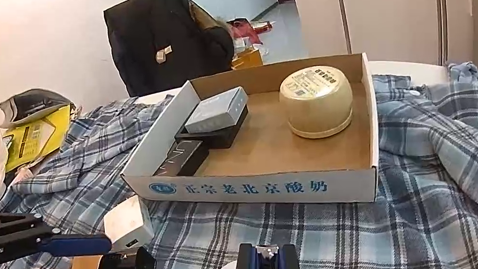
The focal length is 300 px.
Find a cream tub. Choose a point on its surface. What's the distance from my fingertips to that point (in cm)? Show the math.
Where the fingertips would meet: at (263, 258), depth ≈ 12.9 cm
Cream tub: at (315, 106), depth ≈ 26.2 cm
Forward = object depth - fingertip depth = 26.2 - 12.9 = 13.3 cm
Right of the fingertips ≈ 4.8 cm
Down from the fingertips ≈ -10.1 cm
Total distance = sqrt(forward^2 + right^2 + down^2) = sqrt(13.3^2 + 4.8^2 + (-10.1)^2) = 17.4 cm
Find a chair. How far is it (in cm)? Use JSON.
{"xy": [166, 43], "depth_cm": 133.8}
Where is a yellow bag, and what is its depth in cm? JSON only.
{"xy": [31, 134], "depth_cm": 53.3}
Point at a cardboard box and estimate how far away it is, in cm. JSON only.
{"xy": [262, 187], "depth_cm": 23.4}
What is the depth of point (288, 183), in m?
0.223
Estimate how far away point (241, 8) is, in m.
3.127
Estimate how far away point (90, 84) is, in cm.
169.0
